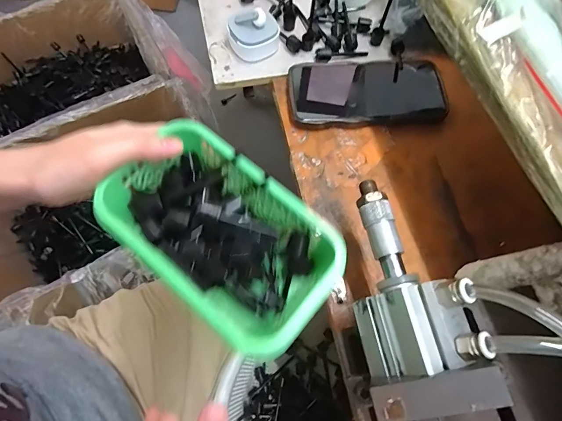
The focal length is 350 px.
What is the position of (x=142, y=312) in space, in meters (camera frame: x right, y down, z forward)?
(-0.169, 0.124, 0.422)

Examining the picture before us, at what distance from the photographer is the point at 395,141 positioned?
0.36 metres

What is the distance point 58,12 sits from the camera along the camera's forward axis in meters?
0.78

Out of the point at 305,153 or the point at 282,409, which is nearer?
the point at 305,153

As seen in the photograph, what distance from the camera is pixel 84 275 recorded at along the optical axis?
1.854ft

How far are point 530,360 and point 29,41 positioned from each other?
3.552 ft

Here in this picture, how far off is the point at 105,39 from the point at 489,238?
976 millimetres

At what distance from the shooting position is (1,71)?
869 millimetres

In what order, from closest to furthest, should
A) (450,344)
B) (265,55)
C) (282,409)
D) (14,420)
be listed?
1. (450,344)
2. (14,420)
3. (265,55)
4. (282,409)

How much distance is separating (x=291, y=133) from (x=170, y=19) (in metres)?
1.32

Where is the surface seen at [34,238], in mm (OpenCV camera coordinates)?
(-509, 58, 716)

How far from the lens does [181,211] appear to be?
0.767ft

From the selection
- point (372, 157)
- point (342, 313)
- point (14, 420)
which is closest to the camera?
point (14, 420)

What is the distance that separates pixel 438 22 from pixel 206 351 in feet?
1.32

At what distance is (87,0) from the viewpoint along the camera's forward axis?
31.23 inches

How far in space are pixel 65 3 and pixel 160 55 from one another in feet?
0.95

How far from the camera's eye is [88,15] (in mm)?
820

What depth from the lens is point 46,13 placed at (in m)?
0.78

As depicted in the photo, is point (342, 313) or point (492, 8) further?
point (342, 313)

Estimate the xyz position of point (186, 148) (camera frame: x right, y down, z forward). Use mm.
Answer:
(-72, -48, 267)

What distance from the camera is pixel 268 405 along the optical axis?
496mm

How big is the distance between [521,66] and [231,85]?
0.28 m
